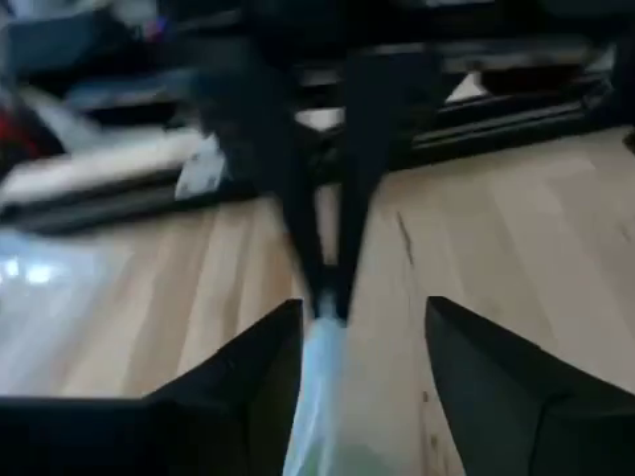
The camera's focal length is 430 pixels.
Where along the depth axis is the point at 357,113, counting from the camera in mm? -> Roughly 120 mm
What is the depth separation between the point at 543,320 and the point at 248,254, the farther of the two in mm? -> Roughly 111 mm
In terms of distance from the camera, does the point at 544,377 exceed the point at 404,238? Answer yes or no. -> No
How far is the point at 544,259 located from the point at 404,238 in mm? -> Roughly 106 mm
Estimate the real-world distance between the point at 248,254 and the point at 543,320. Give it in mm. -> Roughly 241 mm
